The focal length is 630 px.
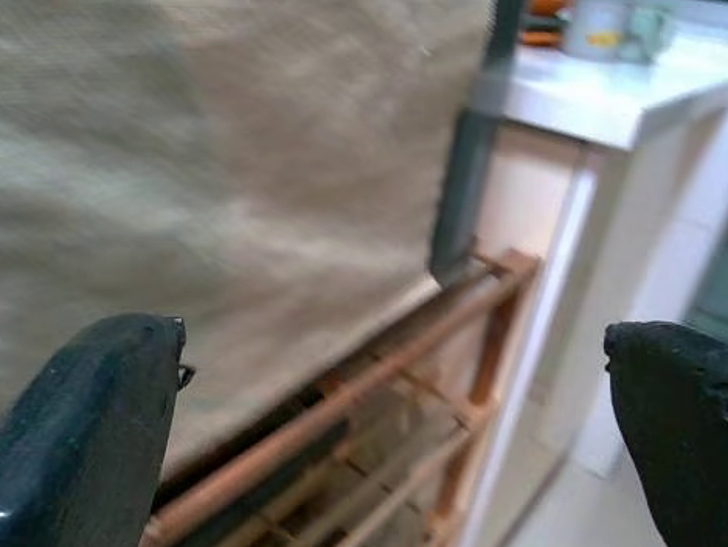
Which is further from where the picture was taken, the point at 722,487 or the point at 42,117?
the point at 42,117

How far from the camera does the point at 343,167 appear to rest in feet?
1.052

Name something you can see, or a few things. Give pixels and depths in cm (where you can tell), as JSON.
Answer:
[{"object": "wooden rack", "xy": [350, 423]}, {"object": "cloth", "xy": [165, 112], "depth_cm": 22.3}]

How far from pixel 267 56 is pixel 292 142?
0.140 feet

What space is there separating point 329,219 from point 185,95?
0.118 metres

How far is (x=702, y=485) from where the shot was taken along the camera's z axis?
7.8cm

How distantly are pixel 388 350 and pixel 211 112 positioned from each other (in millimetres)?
256

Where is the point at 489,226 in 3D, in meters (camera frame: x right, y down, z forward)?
(0.127, -0.048, 0.636)

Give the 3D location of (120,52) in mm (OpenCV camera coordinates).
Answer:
(-80, -72, 201)

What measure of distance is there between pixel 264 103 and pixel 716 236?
0.905m

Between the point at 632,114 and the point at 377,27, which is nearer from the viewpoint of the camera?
the point at 377,27

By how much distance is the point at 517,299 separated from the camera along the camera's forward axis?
0.630 meters

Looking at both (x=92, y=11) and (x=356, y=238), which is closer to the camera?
(x=92, y=11)

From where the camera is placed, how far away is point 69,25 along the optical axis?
18.7 cm

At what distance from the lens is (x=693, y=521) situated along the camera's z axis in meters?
0.080

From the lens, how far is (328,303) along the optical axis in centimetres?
35.5

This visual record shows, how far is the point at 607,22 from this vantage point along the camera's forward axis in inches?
33.39

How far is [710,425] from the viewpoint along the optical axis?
7.5 centimetres
